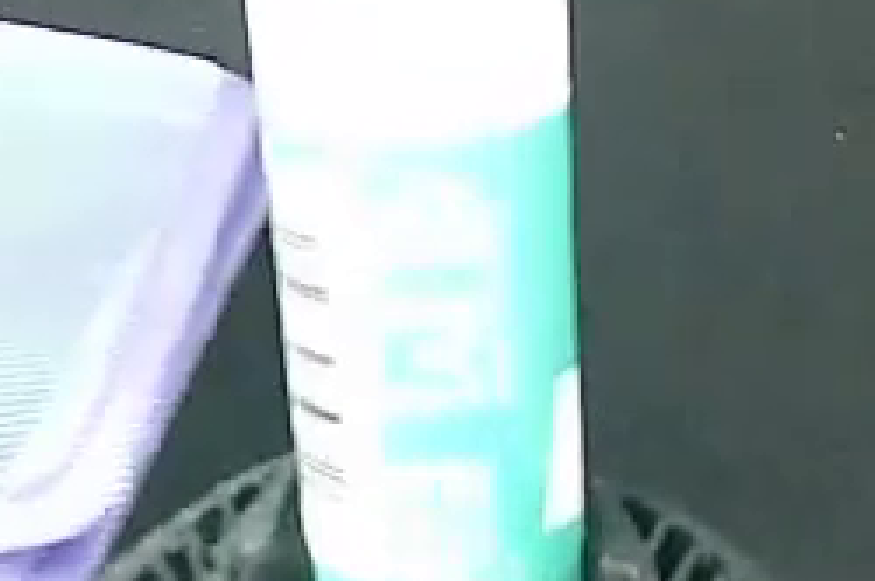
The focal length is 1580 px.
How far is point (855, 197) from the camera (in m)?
0.350
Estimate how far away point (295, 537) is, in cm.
12.3
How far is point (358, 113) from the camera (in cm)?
10.8
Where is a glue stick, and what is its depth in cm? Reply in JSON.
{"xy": [432, 428], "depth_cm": 11.5}
